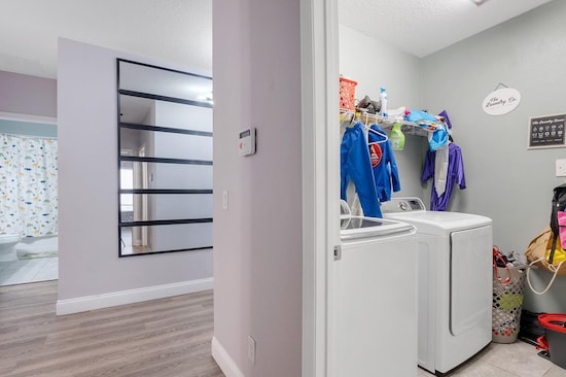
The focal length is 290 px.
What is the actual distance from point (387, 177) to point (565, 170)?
4.12ft

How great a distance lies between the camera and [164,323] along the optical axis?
2413 millimetres

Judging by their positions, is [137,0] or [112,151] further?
[112,151]

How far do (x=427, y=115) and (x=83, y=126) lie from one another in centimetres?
314

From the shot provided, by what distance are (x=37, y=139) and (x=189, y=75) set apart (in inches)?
153

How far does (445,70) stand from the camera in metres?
2.73

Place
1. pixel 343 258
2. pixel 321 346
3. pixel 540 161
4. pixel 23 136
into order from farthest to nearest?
pixel 23 136
pixel 540 161
pixel 343 258
pixel 321 346

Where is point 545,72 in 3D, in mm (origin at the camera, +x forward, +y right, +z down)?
(2100, 1986, -871)

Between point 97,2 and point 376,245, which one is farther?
point 97,2

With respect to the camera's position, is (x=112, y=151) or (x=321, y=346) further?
(x=112, y=151)

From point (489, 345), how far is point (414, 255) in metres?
1.18

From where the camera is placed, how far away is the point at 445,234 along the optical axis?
5.16ft

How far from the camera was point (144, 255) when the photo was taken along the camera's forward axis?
9.87ft

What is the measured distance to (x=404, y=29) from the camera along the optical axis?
2.45 m

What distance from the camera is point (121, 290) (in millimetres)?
2884

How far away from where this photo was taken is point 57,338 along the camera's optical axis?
2.19 meters

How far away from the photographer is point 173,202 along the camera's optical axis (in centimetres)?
327

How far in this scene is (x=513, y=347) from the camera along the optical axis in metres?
1.91

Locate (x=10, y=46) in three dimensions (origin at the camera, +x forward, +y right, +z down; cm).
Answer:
(300, -266, -138)

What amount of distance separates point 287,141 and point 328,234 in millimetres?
405

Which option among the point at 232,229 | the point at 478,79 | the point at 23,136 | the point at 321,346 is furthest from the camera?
the point at 23,136

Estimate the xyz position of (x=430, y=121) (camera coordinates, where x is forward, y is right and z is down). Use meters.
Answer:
(2.46, 1.29, -0.59)

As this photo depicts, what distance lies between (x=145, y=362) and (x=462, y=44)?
3.59m
